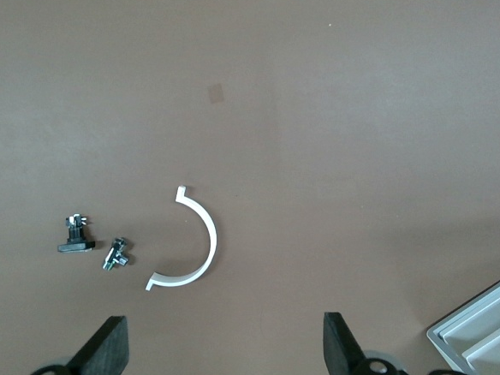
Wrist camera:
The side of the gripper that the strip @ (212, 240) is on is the left.
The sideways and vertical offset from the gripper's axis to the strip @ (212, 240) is 5.2 cm left and 4.9 cm down.
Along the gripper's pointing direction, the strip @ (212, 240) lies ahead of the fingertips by 40.5 cm.
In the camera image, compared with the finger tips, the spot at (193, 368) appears lower.
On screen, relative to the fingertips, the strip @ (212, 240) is higher.
